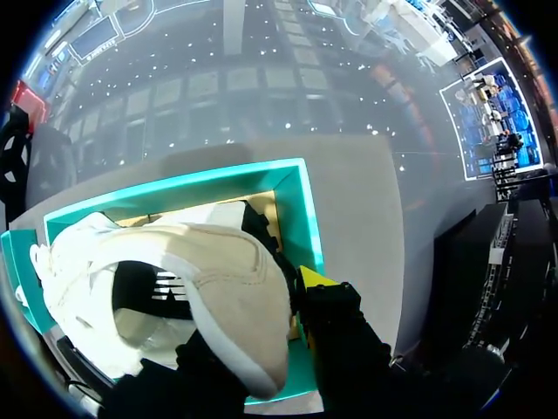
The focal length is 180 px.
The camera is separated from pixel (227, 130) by 28.9 centimetres.
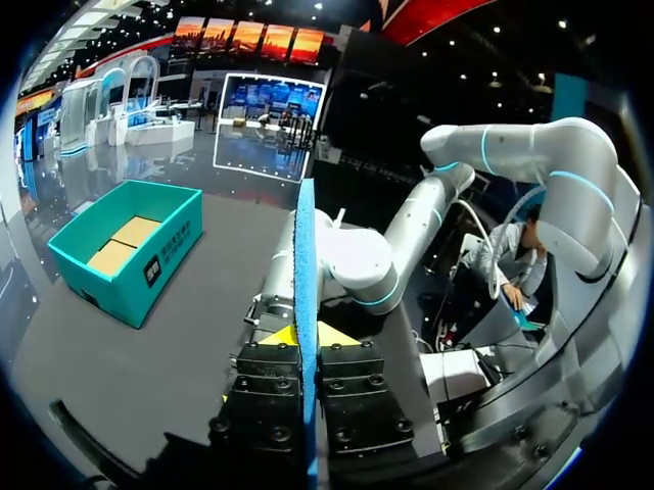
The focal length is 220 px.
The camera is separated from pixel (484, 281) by 111.2 centimetres.
